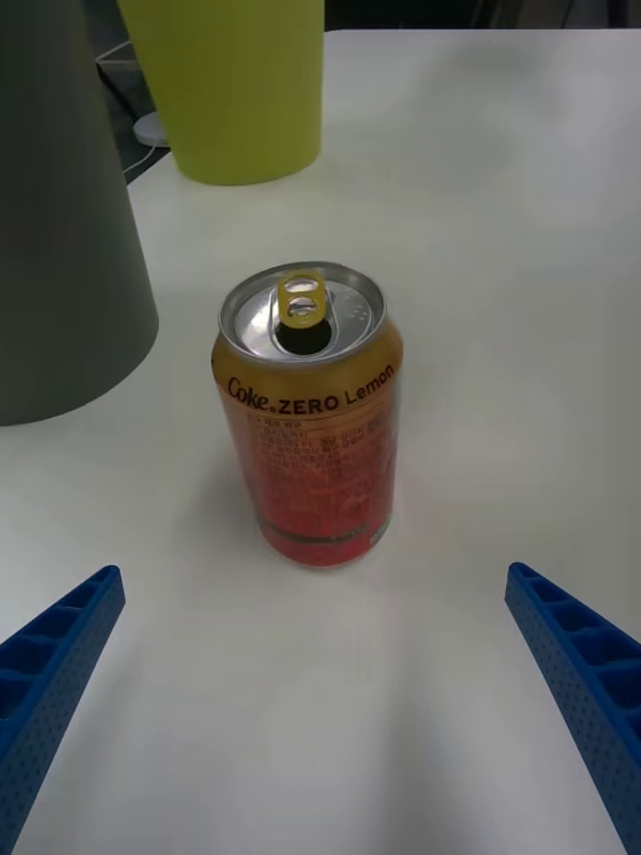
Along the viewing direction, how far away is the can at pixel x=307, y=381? 6.2in
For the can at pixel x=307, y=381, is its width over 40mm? Yep
